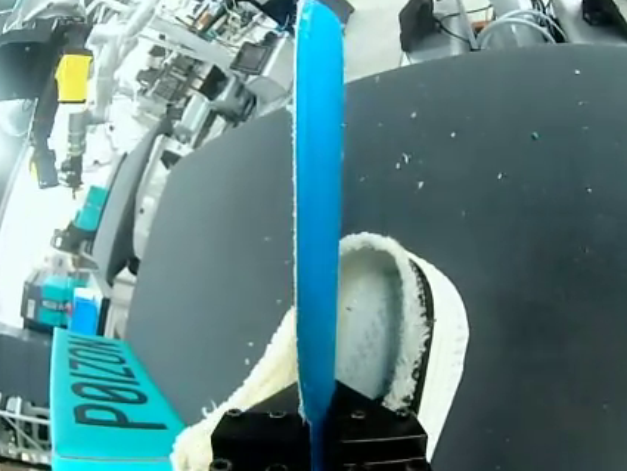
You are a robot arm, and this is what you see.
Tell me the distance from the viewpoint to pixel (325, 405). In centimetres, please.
8.1 cm or so.
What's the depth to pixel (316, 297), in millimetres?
Close to 72 mm.
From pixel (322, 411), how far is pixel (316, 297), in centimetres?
Around 3.8 cm, point to point.
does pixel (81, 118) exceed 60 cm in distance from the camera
Yes.
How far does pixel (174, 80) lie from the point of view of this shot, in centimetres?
I'd estimate 311.5 cm.
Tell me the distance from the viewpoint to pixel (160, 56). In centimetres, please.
Somewhere near 295.5 cm.
